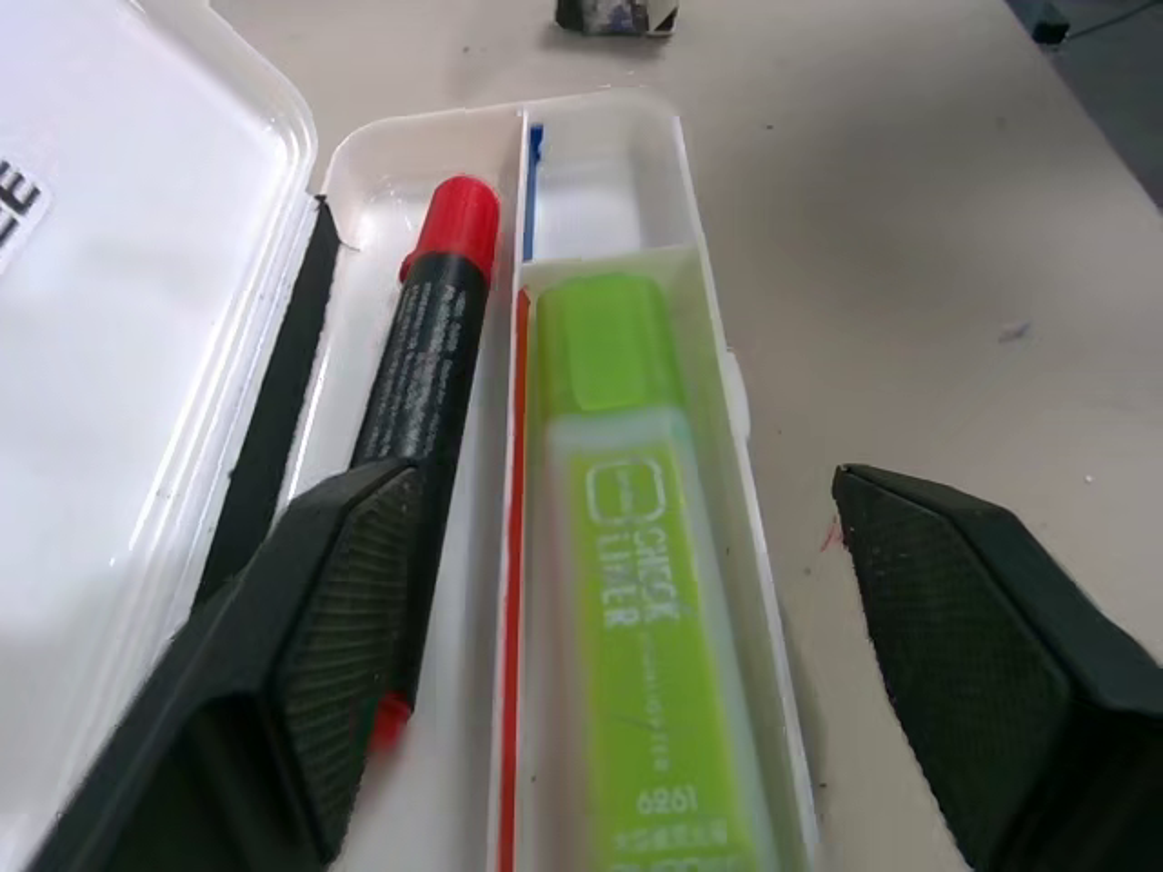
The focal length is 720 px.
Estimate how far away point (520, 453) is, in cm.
13.4
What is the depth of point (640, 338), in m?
0.14
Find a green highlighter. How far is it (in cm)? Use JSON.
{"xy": [673, 803], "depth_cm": 9.2}
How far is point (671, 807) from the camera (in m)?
0.09
